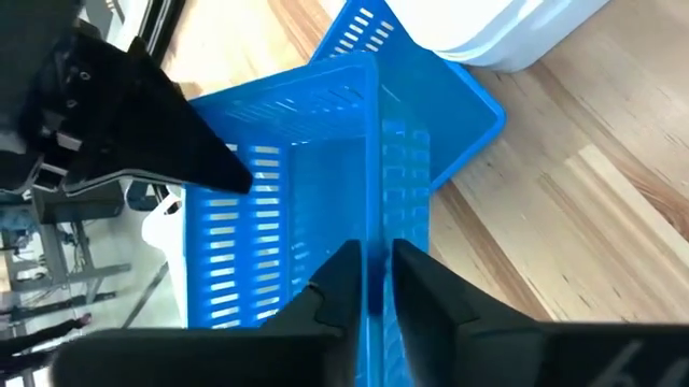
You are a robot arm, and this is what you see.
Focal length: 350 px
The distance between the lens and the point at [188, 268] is 18.2 cm.
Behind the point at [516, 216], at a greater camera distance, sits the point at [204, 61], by 26.3 cm.
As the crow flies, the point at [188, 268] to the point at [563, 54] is 26.0 cm.
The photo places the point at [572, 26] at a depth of 20.8 cm.
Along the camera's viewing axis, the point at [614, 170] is 20.9 cm out.
